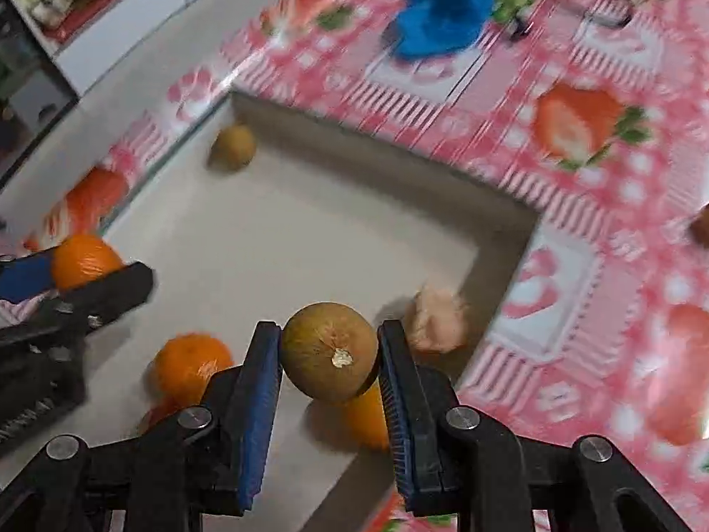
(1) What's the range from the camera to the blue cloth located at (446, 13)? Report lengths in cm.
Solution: 31.4 cm.
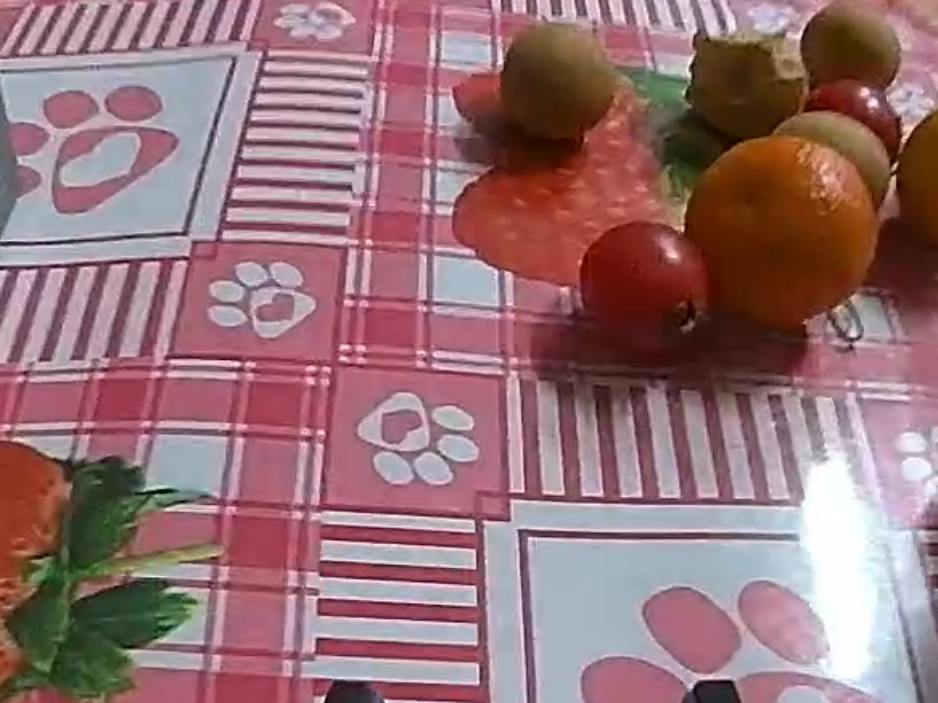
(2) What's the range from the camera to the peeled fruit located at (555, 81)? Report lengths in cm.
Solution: 19.5 cm.
